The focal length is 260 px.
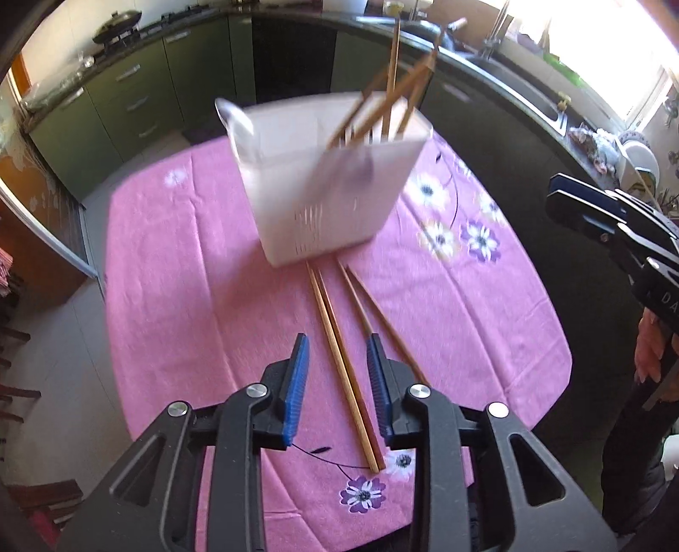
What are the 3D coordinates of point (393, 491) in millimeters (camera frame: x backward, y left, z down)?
(-202, -59, 224)

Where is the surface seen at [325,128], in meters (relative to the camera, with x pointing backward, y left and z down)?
(-0.193, 0.010, -0.125)

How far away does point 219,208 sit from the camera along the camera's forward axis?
307 mm

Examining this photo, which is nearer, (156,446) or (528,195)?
(156,446)

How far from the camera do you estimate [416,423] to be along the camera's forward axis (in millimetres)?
67

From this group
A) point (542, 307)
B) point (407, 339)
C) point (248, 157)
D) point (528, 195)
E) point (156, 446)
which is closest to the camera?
point (156, 446)

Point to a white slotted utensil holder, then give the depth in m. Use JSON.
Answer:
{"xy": [326, 191], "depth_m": 0.187}

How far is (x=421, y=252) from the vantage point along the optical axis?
12.30 inches

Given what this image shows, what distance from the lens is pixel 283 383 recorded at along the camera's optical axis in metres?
0.086

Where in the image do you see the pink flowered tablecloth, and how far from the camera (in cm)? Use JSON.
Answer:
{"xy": [191, 297], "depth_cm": 25.9}

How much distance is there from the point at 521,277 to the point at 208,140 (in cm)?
171.6

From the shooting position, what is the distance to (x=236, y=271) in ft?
0.909

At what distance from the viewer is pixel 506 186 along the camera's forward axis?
631 millimetres

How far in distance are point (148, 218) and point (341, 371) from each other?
12.85 inches

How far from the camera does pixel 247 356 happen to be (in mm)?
244

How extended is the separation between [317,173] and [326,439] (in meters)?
0.234

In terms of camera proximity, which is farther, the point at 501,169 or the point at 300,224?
the point at 501,169

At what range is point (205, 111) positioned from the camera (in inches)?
52.65

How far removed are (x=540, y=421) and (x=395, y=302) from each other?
0.279 m
